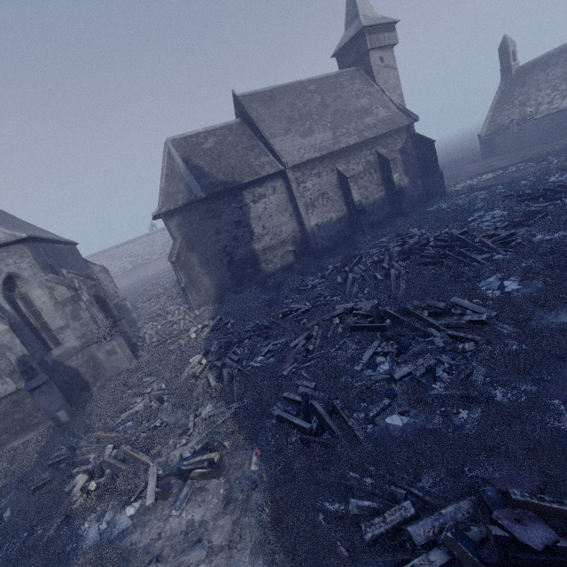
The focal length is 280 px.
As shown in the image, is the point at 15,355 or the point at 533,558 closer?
the point at 533,558

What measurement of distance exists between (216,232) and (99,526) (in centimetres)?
1531

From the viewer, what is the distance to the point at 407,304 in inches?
398

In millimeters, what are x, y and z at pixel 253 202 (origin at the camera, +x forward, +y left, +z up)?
(19703, 2063, 5634)

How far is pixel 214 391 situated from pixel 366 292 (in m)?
7.40

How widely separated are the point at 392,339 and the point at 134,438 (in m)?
8.32

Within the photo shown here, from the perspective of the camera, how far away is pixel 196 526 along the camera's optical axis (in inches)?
224

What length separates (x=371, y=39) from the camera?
2395 cm

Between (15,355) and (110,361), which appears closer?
(15,355)

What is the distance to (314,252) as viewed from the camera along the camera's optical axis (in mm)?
21531

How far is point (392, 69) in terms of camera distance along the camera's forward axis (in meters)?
25.8

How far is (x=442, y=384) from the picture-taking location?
6.47 m

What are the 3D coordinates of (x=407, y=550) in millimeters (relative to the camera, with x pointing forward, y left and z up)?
(3938, -1729, -3710)

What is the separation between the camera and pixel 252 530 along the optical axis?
17.0 ft

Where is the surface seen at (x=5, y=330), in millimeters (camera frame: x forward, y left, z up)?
(10117, 9912, -1660)

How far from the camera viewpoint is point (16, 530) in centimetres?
708

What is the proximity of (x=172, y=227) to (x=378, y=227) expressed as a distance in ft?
53.7

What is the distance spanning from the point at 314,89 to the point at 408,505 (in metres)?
27.3

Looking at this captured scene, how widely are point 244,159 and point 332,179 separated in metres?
6.70

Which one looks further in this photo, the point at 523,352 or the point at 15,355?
the point at 15,355

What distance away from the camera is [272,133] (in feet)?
67.9

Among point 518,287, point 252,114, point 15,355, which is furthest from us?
point 252,114

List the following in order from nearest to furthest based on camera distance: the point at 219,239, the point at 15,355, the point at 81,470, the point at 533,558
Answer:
the point at 533,558, the point at 81,470, the point at 15,355, the point at 219,239
